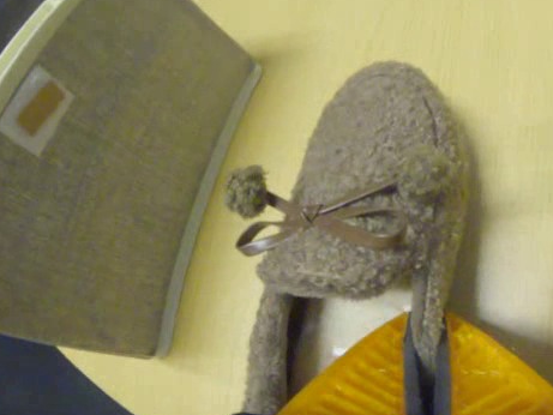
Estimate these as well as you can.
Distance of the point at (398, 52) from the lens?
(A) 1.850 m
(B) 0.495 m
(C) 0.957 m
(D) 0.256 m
D
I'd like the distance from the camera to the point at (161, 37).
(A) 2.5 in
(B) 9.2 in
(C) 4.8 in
B
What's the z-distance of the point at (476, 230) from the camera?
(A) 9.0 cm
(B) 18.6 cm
B
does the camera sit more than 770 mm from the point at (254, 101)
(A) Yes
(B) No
B
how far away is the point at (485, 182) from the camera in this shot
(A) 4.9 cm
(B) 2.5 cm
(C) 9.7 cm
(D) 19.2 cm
D
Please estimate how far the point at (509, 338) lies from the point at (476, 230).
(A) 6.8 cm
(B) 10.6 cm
A
